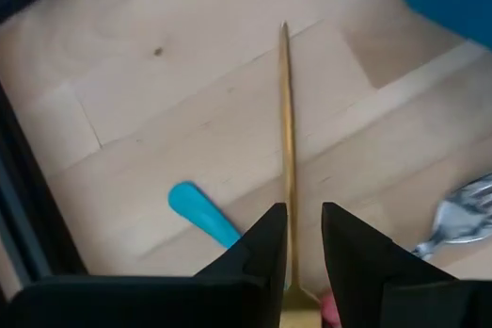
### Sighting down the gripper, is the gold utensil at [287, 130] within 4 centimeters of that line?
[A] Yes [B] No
A

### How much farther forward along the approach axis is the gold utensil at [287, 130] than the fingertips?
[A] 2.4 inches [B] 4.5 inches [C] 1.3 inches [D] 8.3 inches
A

